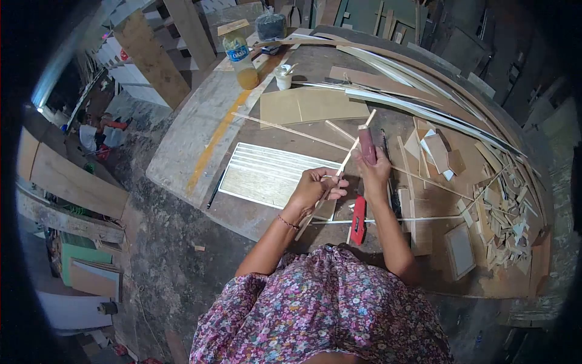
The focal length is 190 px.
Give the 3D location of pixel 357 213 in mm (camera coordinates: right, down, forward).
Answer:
(144, 65, 465)

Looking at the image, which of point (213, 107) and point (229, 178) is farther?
point (213, 107)

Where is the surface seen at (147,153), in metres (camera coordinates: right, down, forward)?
(-2.075, -0.467, 1.850)

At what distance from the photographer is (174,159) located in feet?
2.132

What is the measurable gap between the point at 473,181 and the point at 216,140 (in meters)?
1.033

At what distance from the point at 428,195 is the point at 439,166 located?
105mm

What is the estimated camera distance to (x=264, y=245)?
0.329 meters

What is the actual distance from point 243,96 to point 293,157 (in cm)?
42.9

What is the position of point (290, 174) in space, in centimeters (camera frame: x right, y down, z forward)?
(-3.0, -3.9, 52.7)

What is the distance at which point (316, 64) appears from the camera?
0.691m

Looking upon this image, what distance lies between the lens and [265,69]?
0.770 meters

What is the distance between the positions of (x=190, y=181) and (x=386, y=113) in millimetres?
775

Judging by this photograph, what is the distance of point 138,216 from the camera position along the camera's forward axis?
5.197 feet

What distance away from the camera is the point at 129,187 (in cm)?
179.9

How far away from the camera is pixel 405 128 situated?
57.2 centimetres

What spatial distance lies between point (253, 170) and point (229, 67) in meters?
0.696

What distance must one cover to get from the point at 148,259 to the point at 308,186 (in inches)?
84.47

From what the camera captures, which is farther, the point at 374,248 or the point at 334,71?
the point at 334,71

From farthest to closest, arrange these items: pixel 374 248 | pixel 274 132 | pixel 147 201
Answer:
pixel 147 201
pixel 274 132
pixel 374 248

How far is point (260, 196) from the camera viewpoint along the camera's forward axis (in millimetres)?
512

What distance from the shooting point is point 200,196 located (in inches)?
22.98

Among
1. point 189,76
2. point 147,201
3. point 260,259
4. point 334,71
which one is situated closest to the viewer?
point 260,259

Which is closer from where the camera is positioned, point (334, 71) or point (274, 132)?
point (274, 132)
